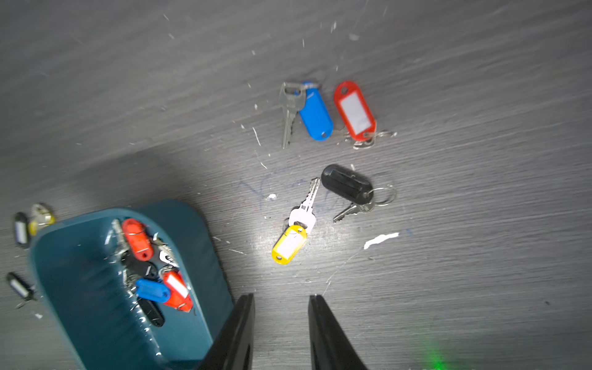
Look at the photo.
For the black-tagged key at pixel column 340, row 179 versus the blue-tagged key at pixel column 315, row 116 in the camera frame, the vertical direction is down.
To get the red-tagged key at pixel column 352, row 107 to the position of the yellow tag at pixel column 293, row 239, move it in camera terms 4.9 centimetres to the left, 11.3 centimetres down and 4.0 centimetres forward.
